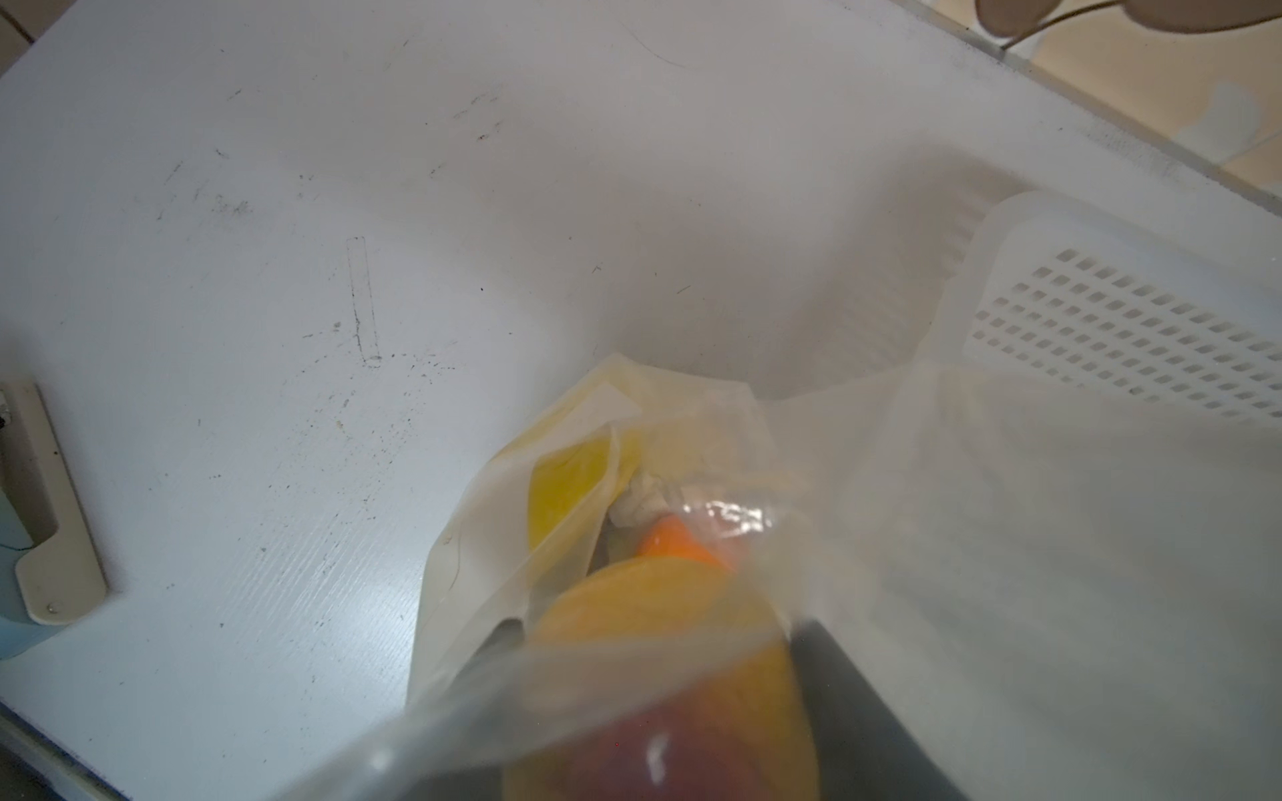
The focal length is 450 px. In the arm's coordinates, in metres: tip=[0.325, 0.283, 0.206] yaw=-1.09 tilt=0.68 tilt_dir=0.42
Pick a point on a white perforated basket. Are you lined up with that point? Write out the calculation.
White perforated basket: at (1075, 298)
Spot straight below the gripper: (653, 644)
Offset right in the image: about 0.243 m
Offset up in the image: about 0.128 m
Image right, in the arm's axes = (cos(yaw), sin(yaw)) = (cos(-1.09), sin(-1.09)) = (0.462, -0.887)
Image up, in the arm's axes = (-sin(yaw), cos(yaw)) = (0.887, 0.462)
Move = offset right * image right + offset up * image up = 0.243 * (0.462, -0.887) + 0.128 * (0.887, 0.462) = (0.226, -0.156) m
Target = tip + move = (0.325, 0.283) + (0.226, -0.156) = (0.551, 0.127) m
Length of the move = sqrt(0.226^2 + (-0.156)^2) = 0.275 m
Lined up (within 0.02 m)? 0.275 >= 0.02, so no
